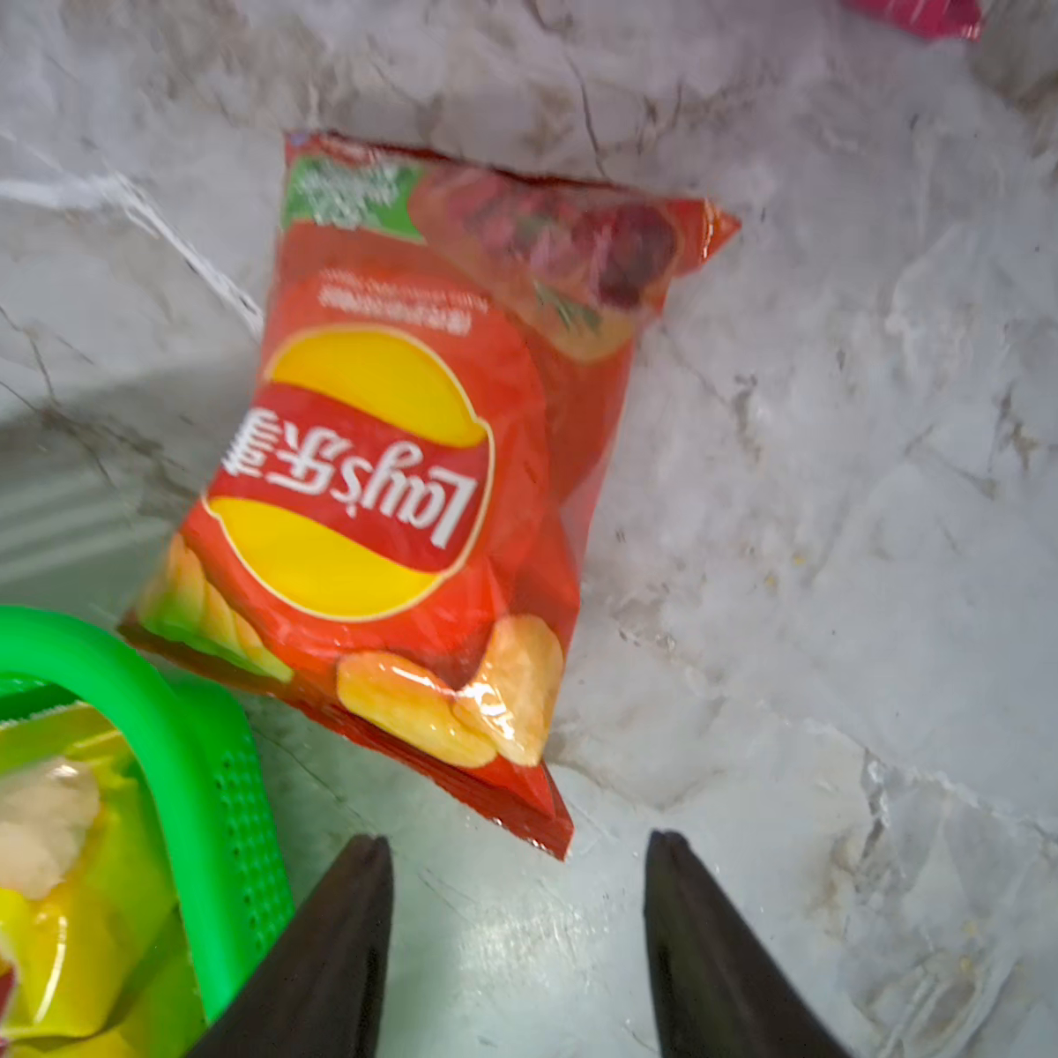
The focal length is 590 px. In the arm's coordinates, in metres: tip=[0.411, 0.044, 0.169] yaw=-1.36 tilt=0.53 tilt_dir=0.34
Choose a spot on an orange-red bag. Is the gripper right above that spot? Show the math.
Orange-red bag: at (363, 582)
Spot straight below the gripper: (542, 729)
Gap right in the picture ~ -0.050 m
Gap up in the picture ~ 0.039 m
Picture right, in the arm's axes = (cos(yaw), sin(yaw)) = (cos(-1.36), sin(-1.36)) = (0.209, -0.978)
Picture up, in the arm's axes = (-sin(yaw), cos(yaw)) = (0.978, 0.209)
Move = gap right * picture right + gap up * picture up = -0.050 * (0.209, -0.978) + 0.039 * (0.978, 0.209) = (0.028, 0.057) m
New position = tip + move = (0.411, 0.044) + (0.028, 0.057) = (0.439, 0.101) m
Length of the move = sqrt(0.028**2 + 0.057**2) = 0.064 m
Lined up (within 0.02 m)? 0.064 >= 0.02, so no
